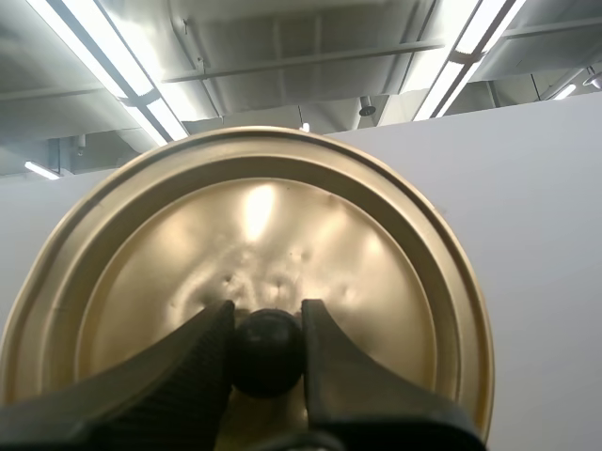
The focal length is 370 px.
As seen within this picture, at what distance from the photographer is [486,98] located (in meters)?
2.119

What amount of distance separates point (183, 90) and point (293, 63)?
40.9 cm

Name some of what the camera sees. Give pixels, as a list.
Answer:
- gold lid [281, 216]

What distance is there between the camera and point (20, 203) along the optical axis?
1.392 feet

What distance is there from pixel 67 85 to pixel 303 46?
0.869 metres

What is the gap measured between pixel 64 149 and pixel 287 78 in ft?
4.766

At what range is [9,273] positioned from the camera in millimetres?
397

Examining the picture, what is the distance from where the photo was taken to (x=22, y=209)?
421 mm

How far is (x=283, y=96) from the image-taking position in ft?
4.670

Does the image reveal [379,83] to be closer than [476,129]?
No

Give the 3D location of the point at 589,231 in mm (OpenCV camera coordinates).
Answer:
(323, 8, 415)

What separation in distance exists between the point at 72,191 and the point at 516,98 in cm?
236.0

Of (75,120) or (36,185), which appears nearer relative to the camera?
(36,185)

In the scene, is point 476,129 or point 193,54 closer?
point 476,129

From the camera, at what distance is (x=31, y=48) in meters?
1.137

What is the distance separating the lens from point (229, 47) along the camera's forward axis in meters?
1.139

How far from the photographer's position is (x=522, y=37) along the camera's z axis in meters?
1.437

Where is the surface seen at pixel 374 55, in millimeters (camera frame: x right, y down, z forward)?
(233, -589, 1268)
